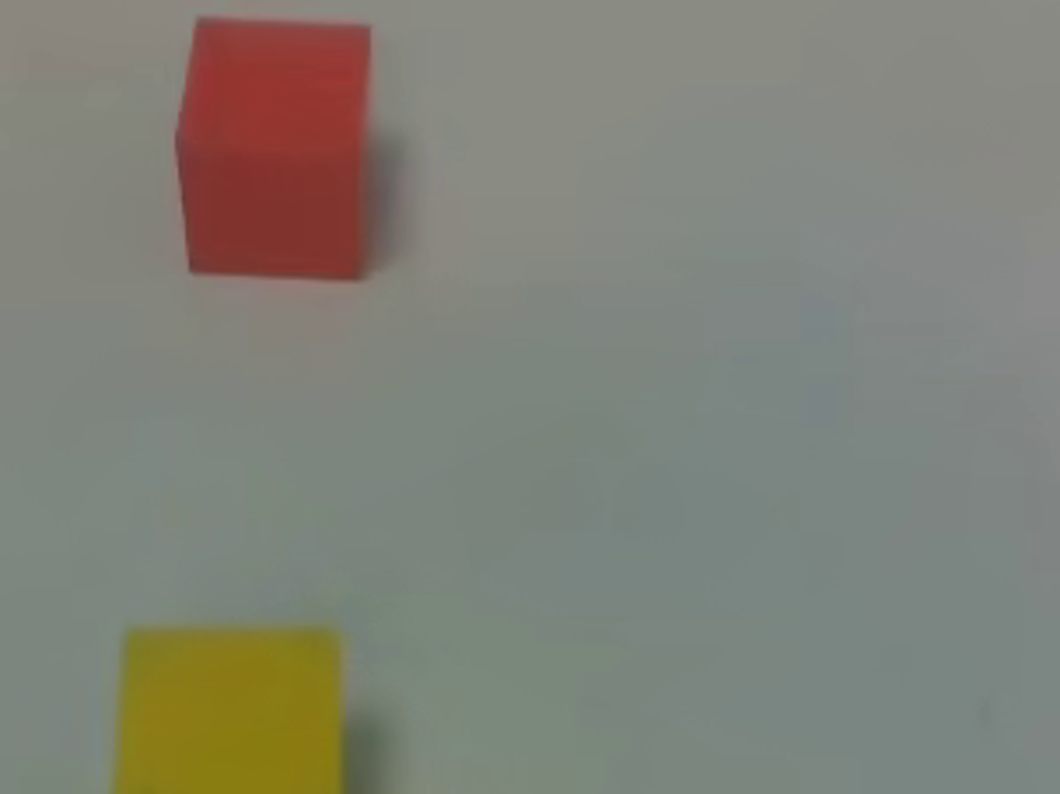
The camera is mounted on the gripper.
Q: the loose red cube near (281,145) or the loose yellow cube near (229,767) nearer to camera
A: the loose yellow cube
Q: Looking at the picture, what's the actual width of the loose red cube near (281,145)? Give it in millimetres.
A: 41 mm
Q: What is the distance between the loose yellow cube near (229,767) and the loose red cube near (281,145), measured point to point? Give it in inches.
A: 6.3 in
